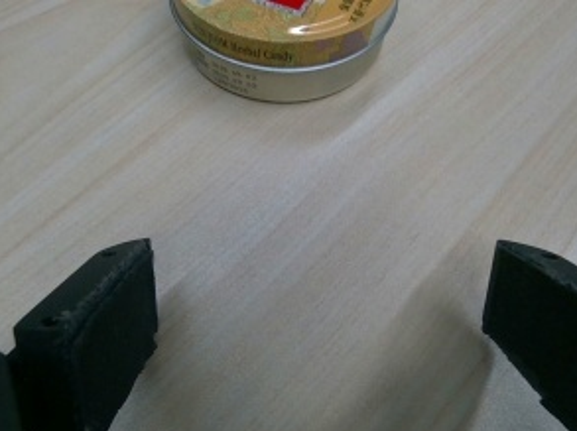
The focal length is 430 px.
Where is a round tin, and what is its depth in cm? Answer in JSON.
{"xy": [278, 50], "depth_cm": 11.4}
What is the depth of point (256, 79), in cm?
12.4
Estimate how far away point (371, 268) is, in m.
0.112
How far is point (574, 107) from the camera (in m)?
0.135
